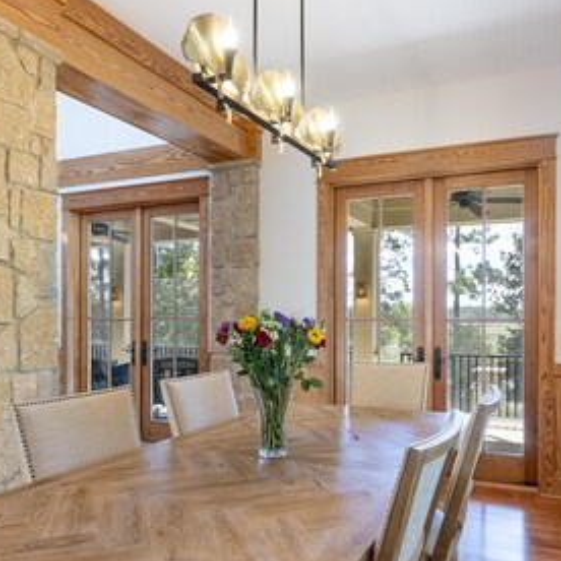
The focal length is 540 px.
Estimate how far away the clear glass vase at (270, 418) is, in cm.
192.1
